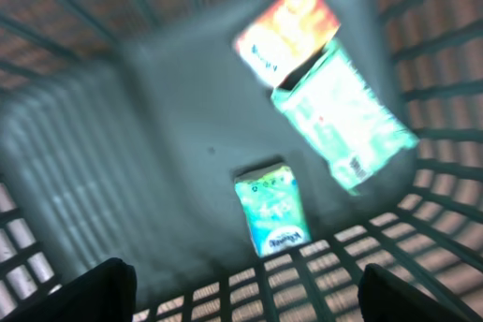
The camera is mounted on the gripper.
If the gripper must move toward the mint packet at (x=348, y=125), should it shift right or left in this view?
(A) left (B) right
B
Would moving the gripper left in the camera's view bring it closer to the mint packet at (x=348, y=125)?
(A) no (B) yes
A
